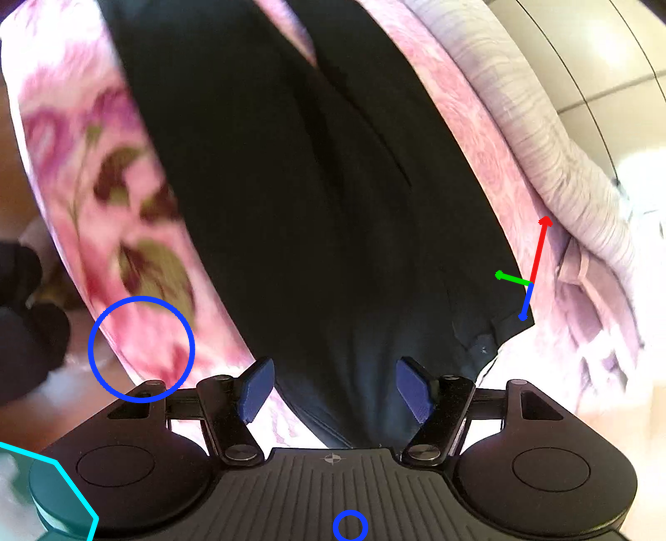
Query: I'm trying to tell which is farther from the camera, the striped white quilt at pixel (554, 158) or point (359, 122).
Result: The striped white quilt at pixel (554, 158).
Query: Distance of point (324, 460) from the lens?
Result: 5.6 cm.
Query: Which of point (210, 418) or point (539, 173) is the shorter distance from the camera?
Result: Point (210, 418).
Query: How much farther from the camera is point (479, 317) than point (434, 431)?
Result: 32.2 cm.
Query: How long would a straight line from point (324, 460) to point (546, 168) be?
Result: 79.8 cm.
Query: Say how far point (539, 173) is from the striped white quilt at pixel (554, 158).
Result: 5.8 cm.
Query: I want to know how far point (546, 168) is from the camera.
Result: 56.4 cm.
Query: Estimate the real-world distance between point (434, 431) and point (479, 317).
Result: 37.0 cm.
